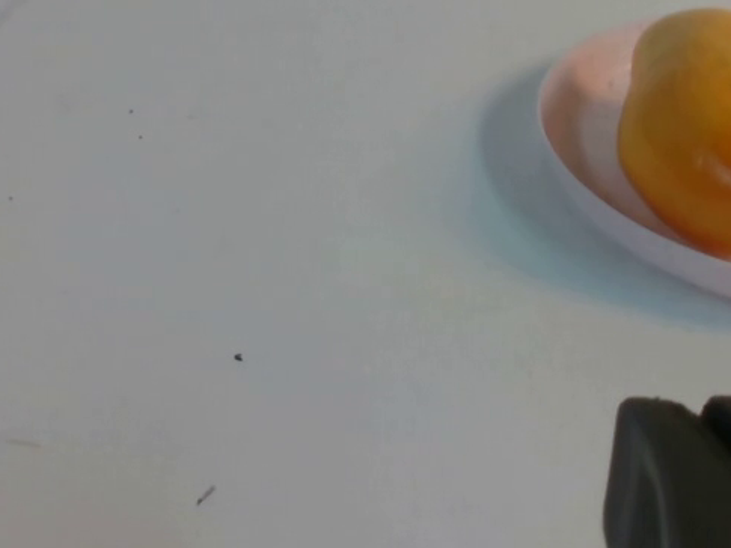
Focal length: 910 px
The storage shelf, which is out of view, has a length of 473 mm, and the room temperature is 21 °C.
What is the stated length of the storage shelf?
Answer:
473 mm
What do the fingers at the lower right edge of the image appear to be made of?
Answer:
They appear to be made of rubber or plastic.
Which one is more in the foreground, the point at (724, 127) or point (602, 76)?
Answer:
The point at (724, 127).
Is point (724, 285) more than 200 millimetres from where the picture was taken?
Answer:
Yes.
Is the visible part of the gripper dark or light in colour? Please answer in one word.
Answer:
Dark
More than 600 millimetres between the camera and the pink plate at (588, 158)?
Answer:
No.
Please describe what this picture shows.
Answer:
The picture shows a pale, lightly marked surface with a rounded orange-yellow object on a pale pink plate at the upper right and part of a dark gripper at the lower right.
